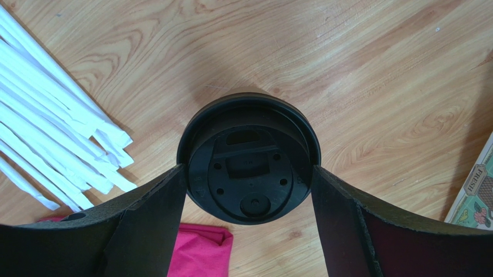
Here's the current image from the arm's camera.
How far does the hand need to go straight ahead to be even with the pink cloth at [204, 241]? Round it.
About 1 centimeter.
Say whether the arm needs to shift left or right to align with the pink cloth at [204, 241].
Left.
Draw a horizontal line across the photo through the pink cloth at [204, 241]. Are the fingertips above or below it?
The fingertips appear above the pink cloth at [204, 241] in the photo.
